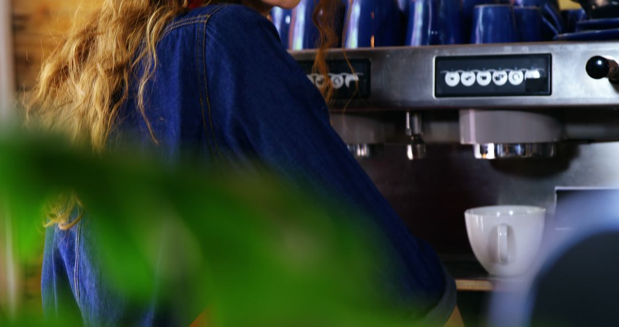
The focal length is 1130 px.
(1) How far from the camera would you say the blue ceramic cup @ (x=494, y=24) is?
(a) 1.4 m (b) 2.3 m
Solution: a
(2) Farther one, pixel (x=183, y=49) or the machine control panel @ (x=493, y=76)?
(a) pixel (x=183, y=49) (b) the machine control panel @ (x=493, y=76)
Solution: b
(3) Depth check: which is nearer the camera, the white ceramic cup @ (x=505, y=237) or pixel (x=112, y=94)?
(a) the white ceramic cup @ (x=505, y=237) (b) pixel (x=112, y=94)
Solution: b
